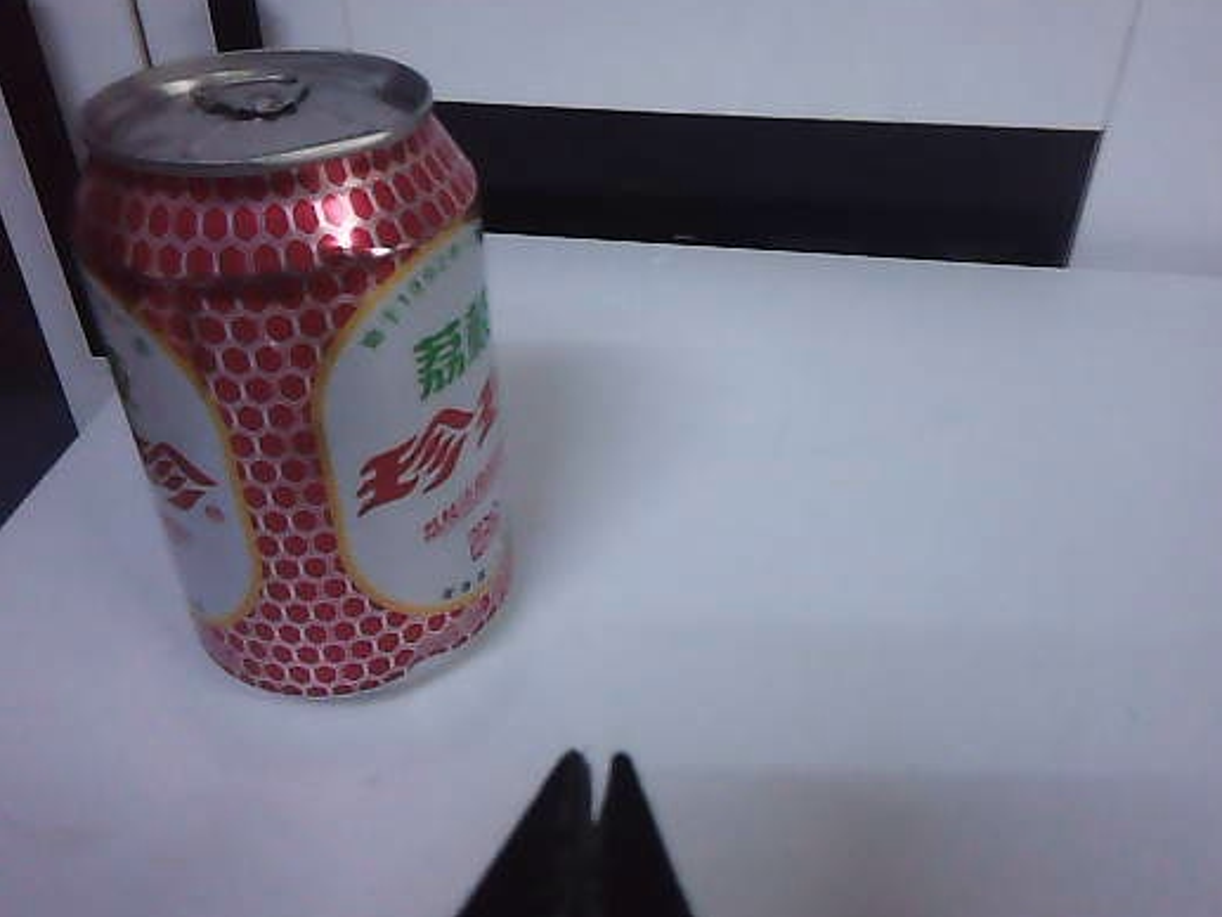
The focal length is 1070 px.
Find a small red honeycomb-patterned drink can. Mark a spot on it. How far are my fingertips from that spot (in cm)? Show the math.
Where the fingertips would meet: at (591, 781), depth ≈ 9.6 cm
Small red honeycomb-patterned drink can: at (289, 379), depth ≈ 16.8 cm
Ahead = object depth - fingertip depth = 16.8 - 9.6 = 7.2 cm
Right of the fingertips ≈ -5.4 cm
Down from the fingertips ≈ -3.5 cm
Total distance = √(ahead² + right² + down²) = √(7.2² + (-5.4)² + (-3.5)²) = 9.7 cm
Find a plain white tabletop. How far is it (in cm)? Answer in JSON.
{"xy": [915, 511], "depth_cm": 26.8}
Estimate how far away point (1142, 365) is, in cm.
32.9
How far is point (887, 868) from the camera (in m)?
0.190
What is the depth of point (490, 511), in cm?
21.5
